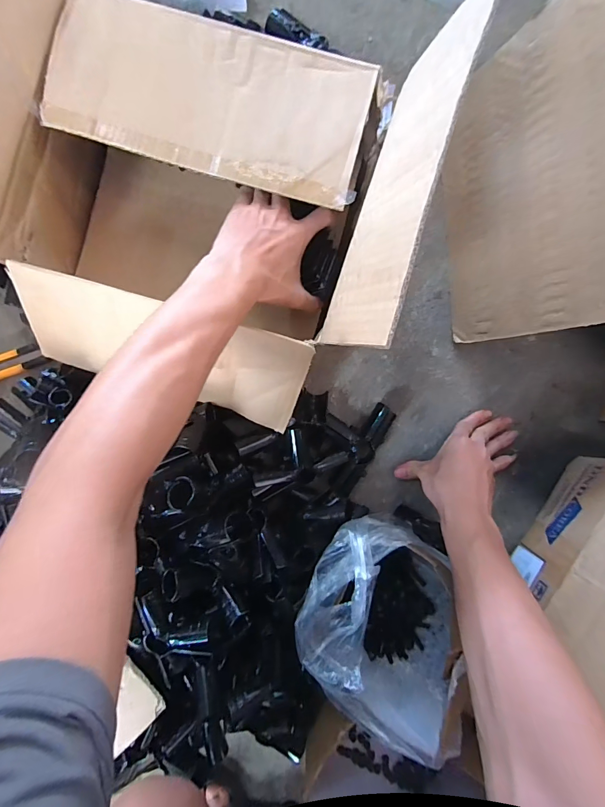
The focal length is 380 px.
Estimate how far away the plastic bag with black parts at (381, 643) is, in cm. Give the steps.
Edges: (381, 515), (419, 764)
Real size ~ 30.2 cm
Apparent size = sqrt((419 - 381)**2 + (764 - 515)**2) = 252 px
Distance = focal length * real size / apparent size = 380 * 30.2 / 252 = 45.5 cm
